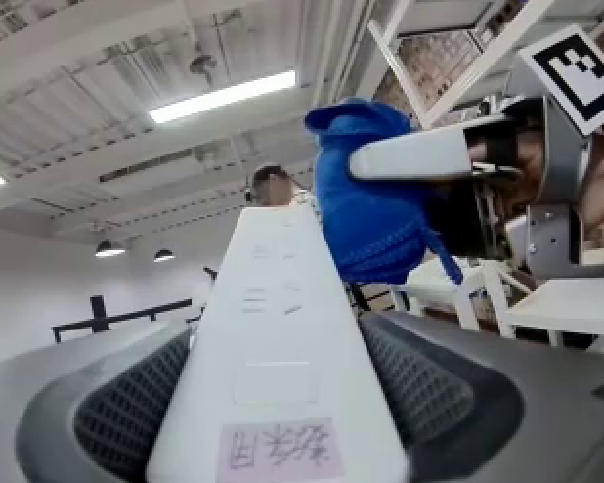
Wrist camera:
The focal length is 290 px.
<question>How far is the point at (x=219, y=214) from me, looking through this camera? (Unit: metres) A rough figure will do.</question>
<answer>4.50</answer>
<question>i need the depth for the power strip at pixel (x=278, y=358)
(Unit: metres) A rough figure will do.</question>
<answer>0.10</answer>
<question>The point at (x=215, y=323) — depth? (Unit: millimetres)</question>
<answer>111</answer>
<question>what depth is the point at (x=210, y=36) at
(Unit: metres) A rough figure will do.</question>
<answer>1.84</answer>
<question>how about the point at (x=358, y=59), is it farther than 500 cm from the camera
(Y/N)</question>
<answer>N</answer>
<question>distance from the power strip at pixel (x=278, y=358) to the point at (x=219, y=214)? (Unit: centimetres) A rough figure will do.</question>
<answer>460</answer>
